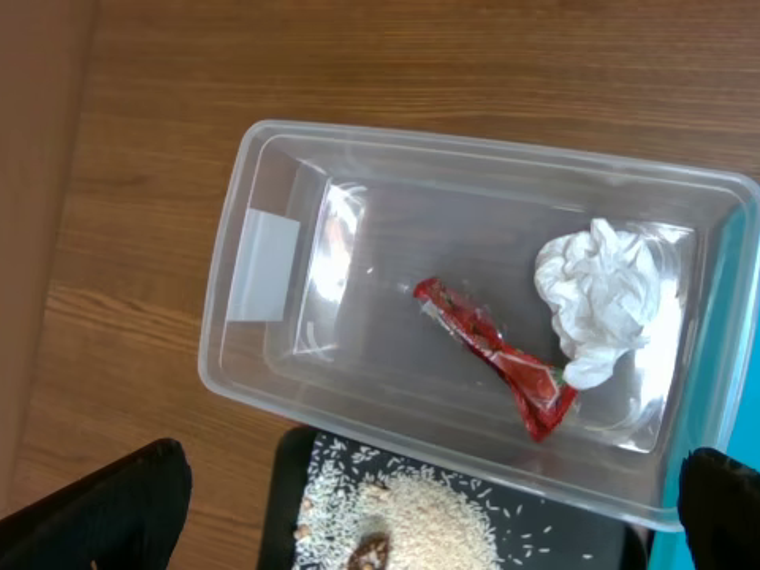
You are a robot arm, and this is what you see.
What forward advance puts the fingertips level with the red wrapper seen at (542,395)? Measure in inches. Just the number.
8.4
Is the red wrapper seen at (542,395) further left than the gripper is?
No.
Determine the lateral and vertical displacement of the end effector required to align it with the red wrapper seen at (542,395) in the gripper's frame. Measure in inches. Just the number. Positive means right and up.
2.8, -5.9
